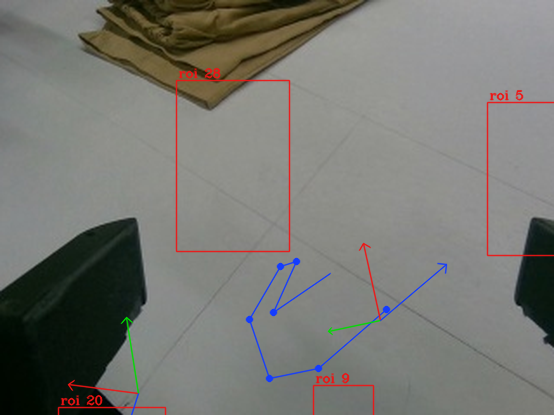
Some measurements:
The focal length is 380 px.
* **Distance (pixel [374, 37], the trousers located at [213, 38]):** 12 cm
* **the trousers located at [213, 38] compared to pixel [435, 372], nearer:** pixel [435, 372]
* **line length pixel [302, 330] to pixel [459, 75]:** 20 cm
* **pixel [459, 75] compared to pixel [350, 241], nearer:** pixel [350, 241]
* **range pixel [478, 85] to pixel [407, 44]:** 6 cm
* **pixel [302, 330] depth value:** 17 cm
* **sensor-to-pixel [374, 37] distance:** 28 cm
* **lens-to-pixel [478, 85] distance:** 24 cm
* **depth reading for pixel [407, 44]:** 27 cm
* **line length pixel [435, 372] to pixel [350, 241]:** 7 cm
